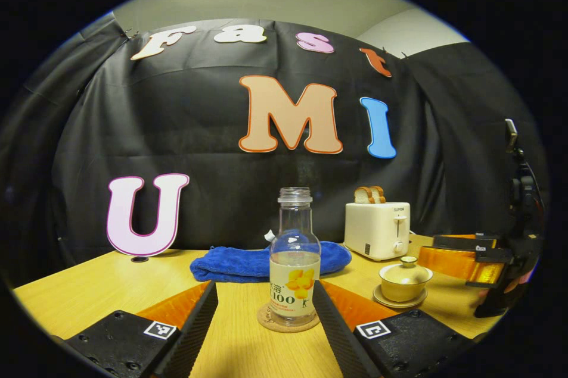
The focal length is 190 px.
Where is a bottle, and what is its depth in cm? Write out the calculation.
Location: (297, 248)
Edge pixels: (270, 256), (320, 256)
Span in the image = 320 - 270 = 50 px
Real span: about 5.3 cm
Distance from the camera = focal length * real span / span in the image = 190 * 5.3 / 50 = 20.1 cm
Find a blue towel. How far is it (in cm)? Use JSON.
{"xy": [230, 264], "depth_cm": 35.8}
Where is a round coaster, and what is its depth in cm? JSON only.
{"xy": [264, 312], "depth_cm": 22.1}
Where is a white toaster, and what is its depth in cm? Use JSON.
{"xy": [376, 236], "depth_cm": 39.4}
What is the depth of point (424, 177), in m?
0.593
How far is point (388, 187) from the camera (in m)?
0.628
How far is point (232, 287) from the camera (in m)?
0.312
